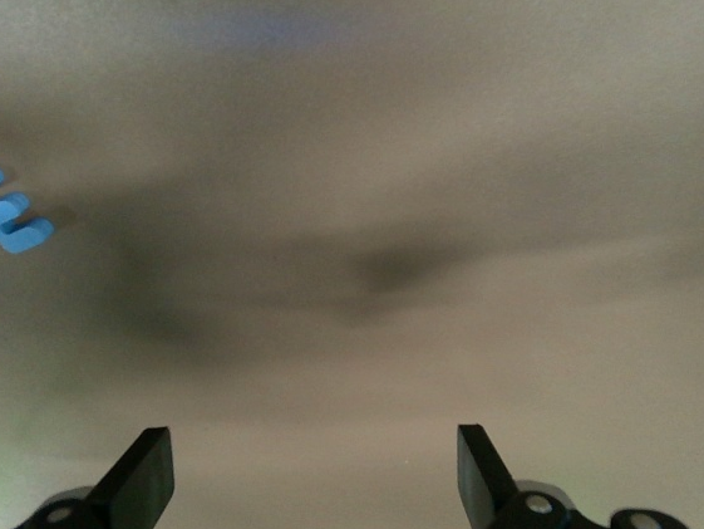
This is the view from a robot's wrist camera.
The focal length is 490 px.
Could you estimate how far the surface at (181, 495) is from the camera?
36.6 centimetres
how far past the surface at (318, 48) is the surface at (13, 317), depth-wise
10.2 centimetres
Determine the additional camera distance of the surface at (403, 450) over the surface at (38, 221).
8.7 centimetres
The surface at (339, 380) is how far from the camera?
25.6 centimetres
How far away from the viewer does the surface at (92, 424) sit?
31.4 centimetres
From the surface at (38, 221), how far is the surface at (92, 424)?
16.8 centimetres
